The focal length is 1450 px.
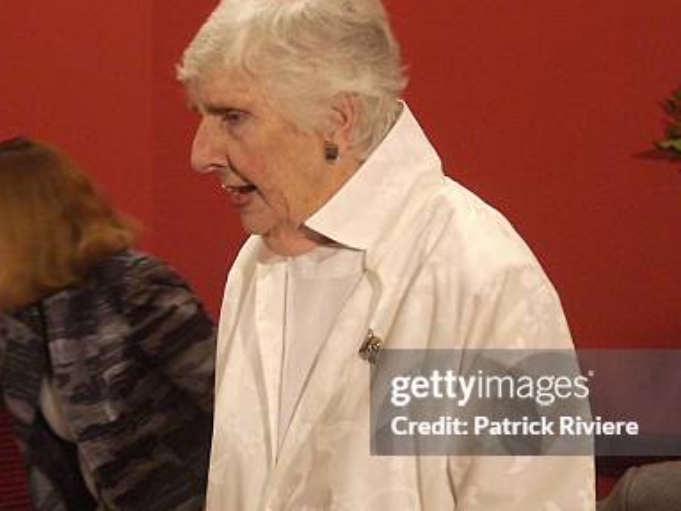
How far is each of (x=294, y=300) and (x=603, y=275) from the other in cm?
112

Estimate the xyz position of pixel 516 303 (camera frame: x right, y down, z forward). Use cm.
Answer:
(16, 4, 136)

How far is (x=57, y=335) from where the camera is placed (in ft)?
8.43

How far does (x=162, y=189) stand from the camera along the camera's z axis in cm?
338

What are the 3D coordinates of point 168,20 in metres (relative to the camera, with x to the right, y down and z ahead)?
(-0.40, -0.54, 3.32)

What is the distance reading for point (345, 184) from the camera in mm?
1514

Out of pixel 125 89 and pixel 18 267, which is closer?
pixel 18 267

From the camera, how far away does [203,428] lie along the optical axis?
8.39 feet

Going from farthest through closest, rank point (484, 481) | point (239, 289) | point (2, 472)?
1. point (2, 472)
2. point (239, 289)
3. point (484, 481)

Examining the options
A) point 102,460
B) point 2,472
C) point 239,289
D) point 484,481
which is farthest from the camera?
point 2,472

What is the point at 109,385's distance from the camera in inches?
99.5

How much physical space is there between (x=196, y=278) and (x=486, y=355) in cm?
201

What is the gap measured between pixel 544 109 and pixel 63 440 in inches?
42.3

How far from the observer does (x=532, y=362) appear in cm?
137

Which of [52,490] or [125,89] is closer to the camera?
[52,490]

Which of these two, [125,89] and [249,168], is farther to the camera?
[125,89]

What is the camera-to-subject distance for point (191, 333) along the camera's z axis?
98.2 inches

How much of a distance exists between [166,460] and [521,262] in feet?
4.29

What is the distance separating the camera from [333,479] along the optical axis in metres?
1.45

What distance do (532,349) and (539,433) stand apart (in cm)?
8

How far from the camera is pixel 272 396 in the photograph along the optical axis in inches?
60.6

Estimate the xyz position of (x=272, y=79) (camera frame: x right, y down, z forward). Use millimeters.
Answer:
(-69, -180, 1485)

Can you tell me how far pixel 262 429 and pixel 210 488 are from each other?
11 centimetres
